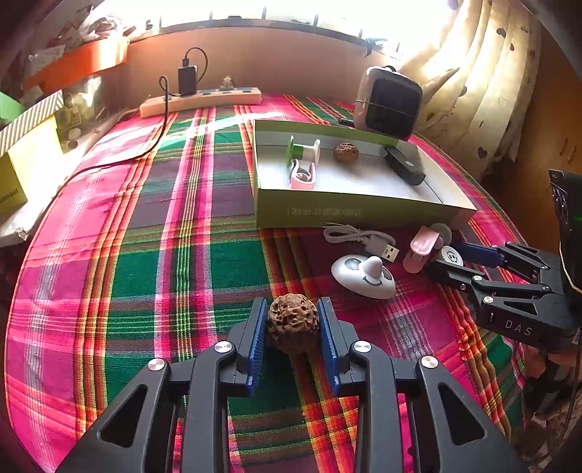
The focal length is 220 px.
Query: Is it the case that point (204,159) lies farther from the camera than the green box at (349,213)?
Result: Yep.
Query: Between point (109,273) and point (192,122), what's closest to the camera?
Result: Point (109,273).
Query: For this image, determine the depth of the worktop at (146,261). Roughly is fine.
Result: Approximately 13 cm.
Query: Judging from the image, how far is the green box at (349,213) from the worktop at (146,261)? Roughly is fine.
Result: Approximately 15 cm.
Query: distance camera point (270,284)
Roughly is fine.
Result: Approximately 14 cm.
